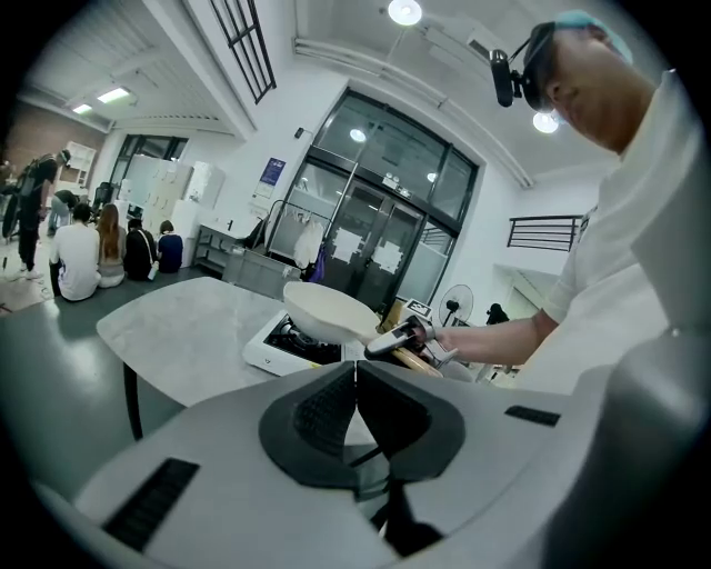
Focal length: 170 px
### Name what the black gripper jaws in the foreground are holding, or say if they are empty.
nothing, they are empty

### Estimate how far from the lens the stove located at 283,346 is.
0.40 meters

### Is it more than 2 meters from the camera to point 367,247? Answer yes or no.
yes

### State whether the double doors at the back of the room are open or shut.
shut

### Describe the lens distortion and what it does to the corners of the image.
strong fisheye, dark corners

